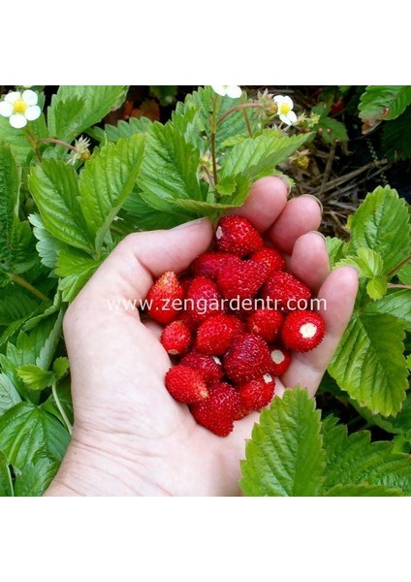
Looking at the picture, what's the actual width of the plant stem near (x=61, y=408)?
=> 0.002 m
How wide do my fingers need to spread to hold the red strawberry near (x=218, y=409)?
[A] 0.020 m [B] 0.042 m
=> A
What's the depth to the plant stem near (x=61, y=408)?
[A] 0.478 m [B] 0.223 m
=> A
